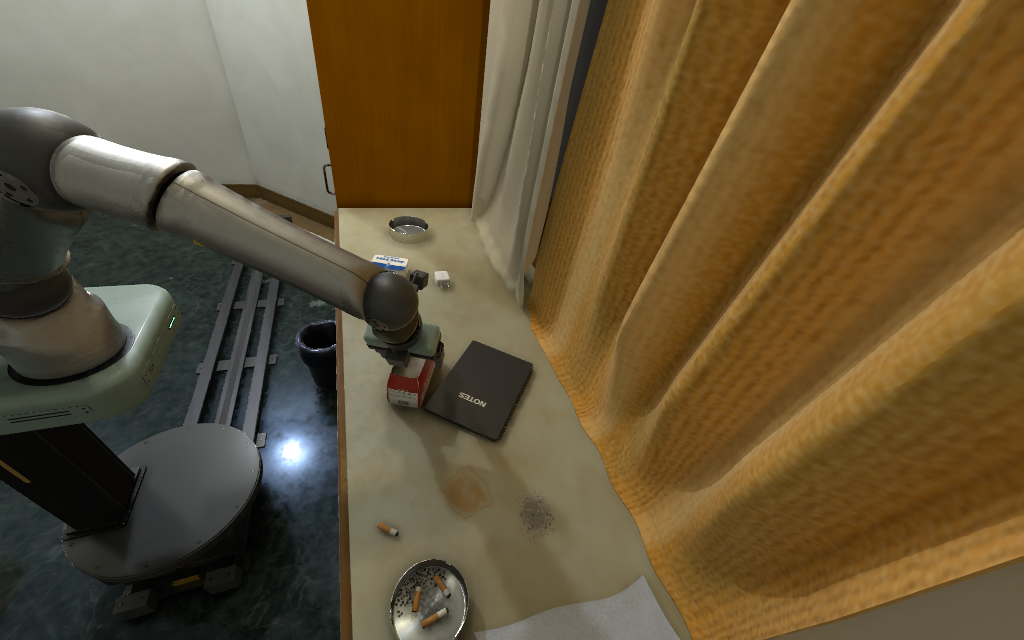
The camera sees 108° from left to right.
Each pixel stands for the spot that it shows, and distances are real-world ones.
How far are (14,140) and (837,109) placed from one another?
29.34 inches

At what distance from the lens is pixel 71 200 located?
378 mm

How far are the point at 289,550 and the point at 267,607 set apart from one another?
0.469 ft

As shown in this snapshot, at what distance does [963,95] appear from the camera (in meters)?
0.23

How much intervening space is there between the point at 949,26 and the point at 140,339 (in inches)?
45.18

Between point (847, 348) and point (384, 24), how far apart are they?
1.22 m

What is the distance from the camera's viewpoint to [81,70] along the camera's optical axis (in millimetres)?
2064

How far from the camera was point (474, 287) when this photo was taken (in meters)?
1.03

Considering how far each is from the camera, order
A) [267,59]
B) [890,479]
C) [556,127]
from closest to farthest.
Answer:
[890,479], [556,127], [267,59]

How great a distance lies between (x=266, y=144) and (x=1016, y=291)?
3137 millimetres

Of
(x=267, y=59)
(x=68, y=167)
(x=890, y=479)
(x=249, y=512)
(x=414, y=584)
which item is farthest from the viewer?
(x=267, y=59)

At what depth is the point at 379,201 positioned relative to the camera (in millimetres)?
1285

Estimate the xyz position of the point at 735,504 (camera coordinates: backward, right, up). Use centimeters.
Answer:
(-40.1, 24.0, -19.8)

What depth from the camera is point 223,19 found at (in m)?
2.06

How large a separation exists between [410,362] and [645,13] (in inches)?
26.72

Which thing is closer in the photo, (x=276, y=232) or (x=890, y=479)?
(x=890, y=479)

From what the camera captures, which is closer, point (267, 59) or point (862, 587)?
point (862, 587)

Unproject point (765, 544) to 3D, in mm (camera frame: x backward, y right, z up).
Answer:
(-419, 284, -252)

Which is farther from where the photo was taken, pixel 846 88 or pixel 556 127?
pixel 556 127

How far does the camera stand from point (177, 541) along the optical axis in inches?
36.84

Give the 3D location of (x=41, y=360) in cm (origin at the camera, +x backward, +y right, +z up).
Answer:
(-61.8, -77.7, -6.7)

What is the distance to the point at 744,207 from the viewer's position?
1.308ft

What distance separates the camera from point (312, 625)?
103.7 cm
